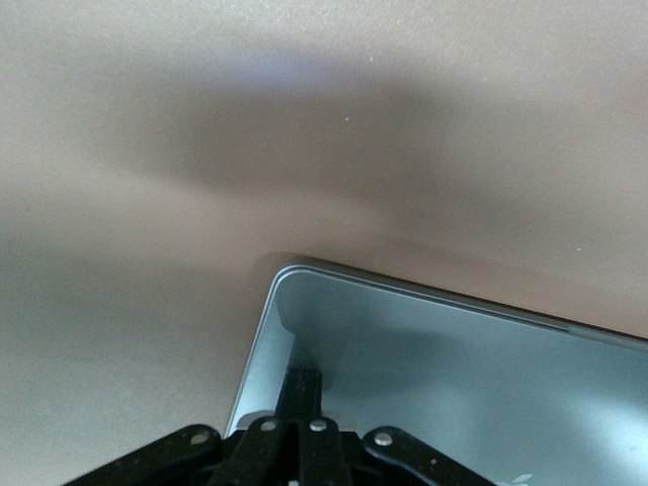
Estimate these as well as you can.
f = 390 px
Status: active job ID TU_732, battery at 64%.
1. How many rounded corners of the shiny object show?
Just one rounded corner is visible.
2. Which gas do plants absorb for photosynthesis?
Carbon dioxide
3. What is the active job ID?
The active job ID is TU_732.
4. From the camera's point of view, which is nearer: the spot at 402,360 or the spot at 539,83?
The spot at 539,83
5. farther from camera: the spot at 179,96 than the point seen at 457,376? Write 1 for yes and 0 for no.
0
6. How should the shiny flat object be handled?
Grip it gently by its edge and keep it level to avoid scratching or dropping it.
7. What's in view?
A black gripper, a shiny silver-grey object with a rounded corner, and a plain beige-grey surface are in view.
